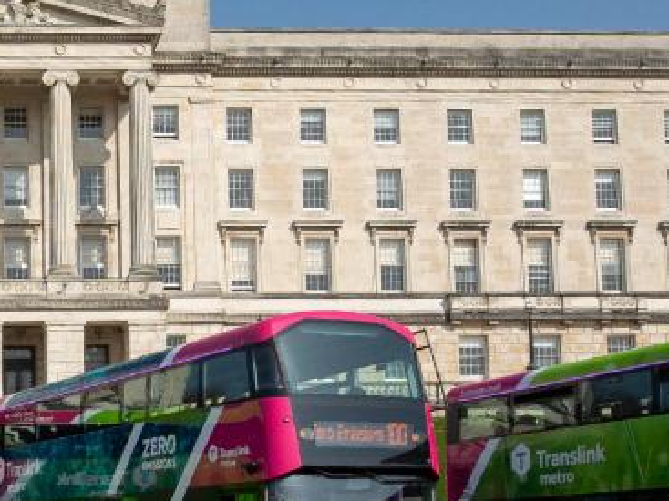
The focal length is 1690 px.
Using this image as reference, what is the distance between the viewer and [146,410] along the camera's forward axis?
82.6ft

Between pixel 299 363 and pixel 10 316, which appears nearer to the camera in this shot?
pixel 299 363

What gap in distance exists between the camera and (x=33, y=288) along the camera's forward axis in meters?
58.9

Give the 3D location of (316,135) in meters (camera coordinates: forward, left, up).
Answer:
(68.24, 0.81, 4.58)

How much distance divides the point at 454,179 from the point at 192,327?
12708 millimetres

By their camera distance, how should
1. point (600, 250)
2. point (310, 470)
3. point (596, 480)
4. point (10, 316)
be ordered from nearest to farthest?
point (310, 470), point (596, 480), point (10, 316), point (600, 250)

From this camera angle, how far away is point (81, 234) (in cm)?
6438

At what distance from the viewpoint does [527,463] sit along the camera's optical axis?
27.8 metres

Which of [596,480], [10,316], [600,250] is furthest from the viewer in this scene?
[600,250]

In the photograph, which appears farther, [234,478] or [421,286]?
[421,286]

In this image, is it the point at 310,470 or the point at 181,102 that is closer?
the point at 310,470

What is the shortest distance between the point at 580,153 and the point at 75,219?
21039mm

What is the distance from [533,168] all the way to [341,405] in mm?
48908

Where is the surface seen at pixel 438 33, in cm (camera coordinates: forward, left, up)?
(7124, -410, 890)

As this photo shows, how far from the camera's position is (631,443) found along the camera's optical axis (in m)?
25.4

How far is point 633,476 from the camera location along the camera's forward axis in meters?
25.4

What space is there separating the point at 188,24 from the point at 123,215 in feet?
30.7

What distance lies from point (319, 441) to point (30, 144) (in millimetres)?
44624

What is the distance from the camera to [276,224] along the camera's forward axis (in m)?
66.8

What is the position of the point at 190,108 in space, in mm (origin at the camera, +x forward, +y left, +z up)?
(66532, 5670, 5609)

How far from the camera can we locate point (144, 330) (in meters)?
59.4

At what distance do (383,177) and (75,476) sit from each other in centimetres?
4260

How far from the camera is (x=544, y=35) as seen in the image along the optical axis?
235 ft
